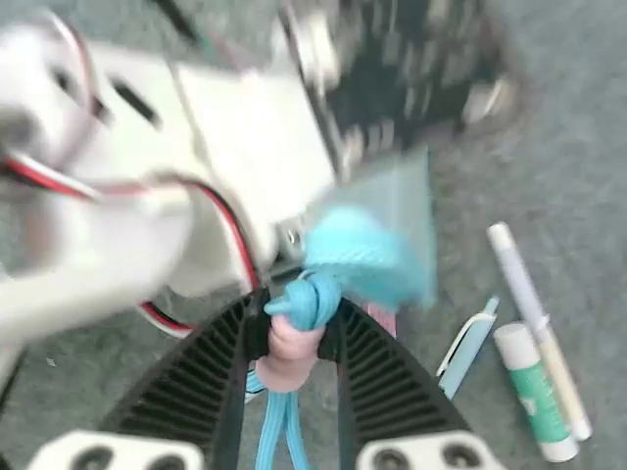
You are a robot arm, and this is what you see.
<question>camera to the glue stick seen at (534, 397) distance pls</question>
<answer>About 26.1 centimetres from the camera.</answer>
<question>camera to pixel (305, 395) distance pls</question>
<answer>Estimated at 25.8 centimetres.</answer>
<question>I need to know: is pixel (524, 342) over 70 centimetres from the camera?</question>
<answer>no</answer>
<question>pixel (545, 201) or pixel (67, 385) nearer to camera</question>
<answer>Pixel (67, 385) sits closer.</answer>
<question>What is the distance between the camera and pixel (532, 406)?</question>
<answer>About 26.2 centimetres.</answer>
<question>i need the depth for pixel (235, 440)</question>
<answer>About 9.4 centimetres.</answer>
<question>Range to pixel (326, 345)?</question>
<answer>That's 12.4 centimetres.</answer>
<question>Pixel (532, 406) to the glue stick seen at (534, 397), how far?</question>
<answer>Looks like 0.7 centimetres.</answer>
